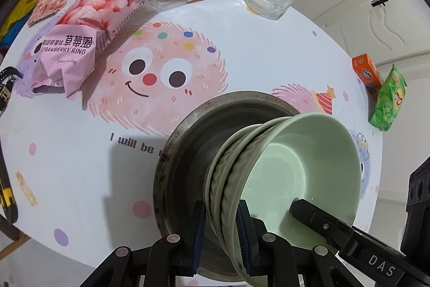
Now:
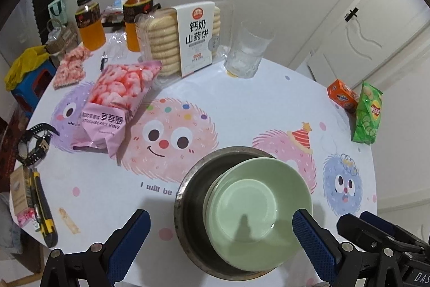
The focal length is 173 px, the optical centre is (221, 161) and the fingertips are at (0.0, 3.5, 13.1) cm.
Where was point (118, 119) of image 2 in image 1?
[86, 41]
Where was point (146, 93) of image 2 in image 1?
[134, 10]
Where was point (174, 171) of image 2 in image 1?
[159, 118]
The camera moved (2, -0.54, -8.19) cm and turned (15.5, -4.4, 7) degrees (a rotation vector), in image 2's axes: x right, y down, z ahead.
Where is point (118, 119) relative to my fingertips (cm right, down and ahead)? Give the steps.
In image 1: (86, 41)
Lens distortion: too large to triangulate
Estimated depth ~ 20.4 cm
Right of the camera ~ -14.4 cm
Down from the camera ~ -5.8 cm
From the fingertips = (right, down, depth) - fingertips = (-14.4, -5.8, 20.4) - (0.0, 3.5, 13.1) = (-14.4, -9.3, 7.3) cm
Is that point where the fingertips would close? no
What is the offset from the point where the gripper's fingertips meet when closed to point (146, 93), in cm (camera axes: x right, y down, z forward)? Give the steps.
In image 1: (134, 10)
Lens distortion: too large to triangulate
Estimated depth ~ 23.7 cm
Right of the camera ~ -11.8 cm
Down from the camera ~ -10.6 cm
From the fingertips = (right, down, depth) - fingertips = (-11.8, -10.6, 23.7) - (0.0, 3.5, 13.1) = (-11.8, -14.1, 10.6) cm
Is that point where the fingertips would close? no
